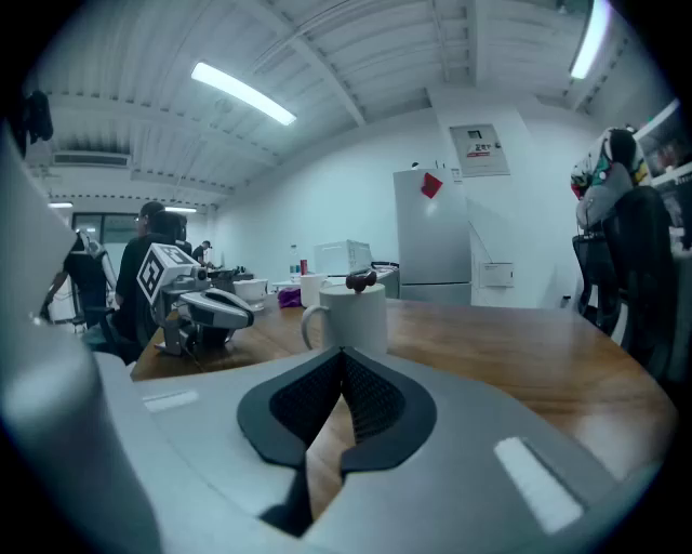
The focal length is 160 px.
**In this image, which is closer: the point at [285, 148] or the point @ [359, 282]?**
the point @ [359, 282]

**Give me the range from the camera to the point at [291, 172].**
2.23 meters

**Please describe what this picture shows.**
The picture shows a wide-angle view past grey gripper jaws with dark pads towards a mug on a wooden table, with another gripper-like device bearing black-and-white markers to the left, and people, chairs and a refrigerator in the room beyond.

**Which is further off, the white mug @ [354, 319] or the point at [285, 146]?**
the point at [285, 146]

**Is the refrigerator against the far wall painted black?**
No, the refrigerator is white or light grey rather than black.

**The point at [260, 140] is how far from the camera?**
1.98 meters

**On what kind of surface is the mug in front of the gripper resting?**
The mug is resting on a brown wooden tabletop.

